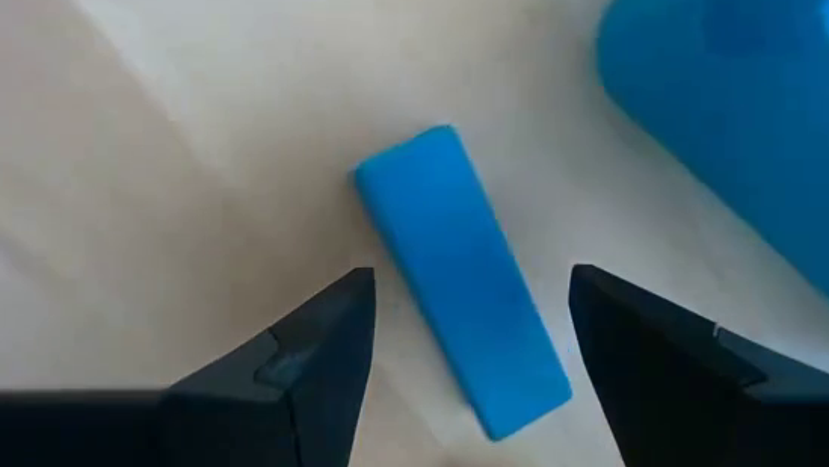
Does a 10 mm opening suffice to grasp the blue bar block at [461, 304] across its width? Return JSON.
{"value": false}
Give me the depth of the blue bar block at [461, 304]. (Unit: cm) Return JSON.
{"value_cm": 12.1}
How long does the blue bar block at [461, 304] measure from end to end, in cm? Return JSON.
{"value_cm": 7.9}
